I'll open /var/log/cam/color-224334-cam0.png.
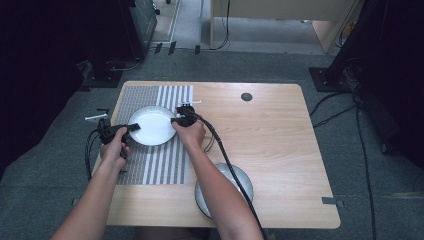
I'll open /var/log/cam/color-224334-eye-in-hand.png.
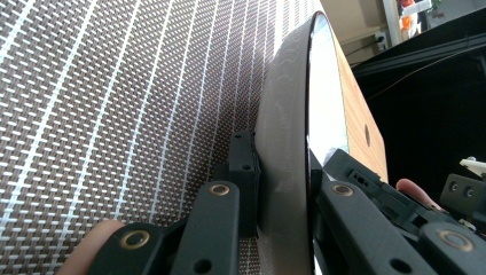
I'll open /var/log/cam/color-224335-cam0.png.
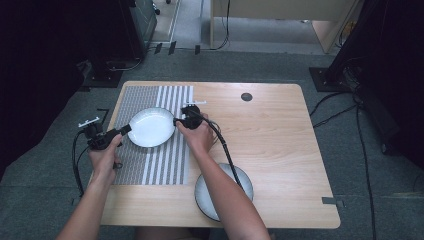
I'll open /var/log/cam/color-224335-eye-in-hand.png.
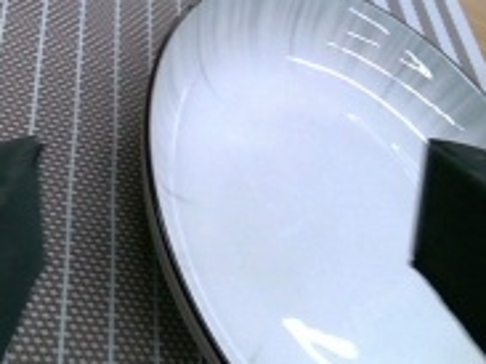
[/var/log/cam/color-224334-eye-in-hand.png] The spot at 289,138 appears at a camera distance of 7.8 centimeters.
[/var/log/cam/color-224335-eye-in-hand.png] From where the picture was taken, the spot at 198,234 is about 16.5 centimeters away.
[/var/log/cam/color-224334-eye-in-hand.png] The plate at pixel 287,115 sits 8.0 centimeters from the camera.
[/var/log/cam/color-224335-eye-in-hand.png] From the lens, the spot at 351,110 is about 24.1 centimeters away.
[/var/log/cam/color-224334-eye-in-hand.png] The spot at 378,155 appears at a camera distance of 59.1 centimeters.
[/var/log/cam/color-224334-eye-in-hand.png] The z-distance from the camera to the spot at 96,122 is 7.7 centimeters.
